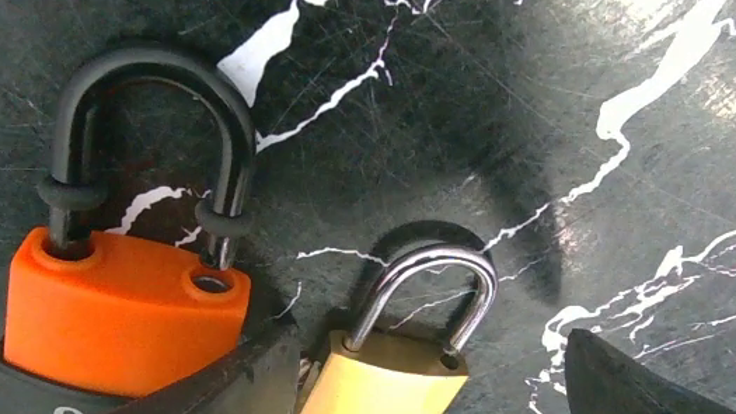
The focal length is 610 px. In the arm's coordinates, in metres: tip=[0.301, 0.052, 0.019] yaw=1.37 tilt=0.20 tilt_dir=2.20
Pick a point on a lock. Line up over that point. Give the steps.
Lock: pixel (384, 388)
Going straight down, the gripper lands at: (428, 340)
Error right in the picture ≈ -0.011 m
Error up in the picture ≈ -0.005 m
Picture right, in the arm's axes = (cos(yaw), sin(yaw)) = (cos(1.37), sin(1.37)) = (0.199, 0.980)
Picture up, in the arm's axes = (-sin(yaw), cos(yaw)) = (-0.980, 0.199)
Move = error right · picture right + error up · picture up = -0.011 · (0.199, 0.980) + (-0.005) · (-0.980, 0.199) = (0.003, -0.012) m
Target = tip + move = (0.301, 0.052) + (0.003, -0.012) = (0.304, 0.040) m
Distance to move = √(0.003² + (-0.012)²) = 0.012 m
Already lined up (within 0.02 m)? 0.012 < 0.02, so yes
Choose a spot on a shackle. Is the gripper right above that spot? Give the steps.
Shackle: pixel (145, 62)
Going straight down, the gripper lands at: (428, 340)
Error right in the picture ≈ -0.046 m
Error up in the picture ≈ 0.073 m
Picture right, in the arm's axes = (cos(yaw), sin(yaw)) = (cos(1.37), sin(1.37)) = (0.199, 0.980)
Picture up, in the arm's axes = (-sin(yaw), cos(yaw)) = (-0.980, 0.199)
Move = error right · picture right + error up · picture up = -0.046 · (0.199, 0.980) + 0.073 · (-0.980, 0.199) = (-0.081, -0.031) m
Target = tip + move = (0.301, 0.052) + (-0.081, -0.031) = (0.220, 0.021) m
Distance to move = √((-0.081)² + (-0.031)²) = 0.087 m
Lined up (within 0.02 m)? 0.087 ≥ 0.02, so no
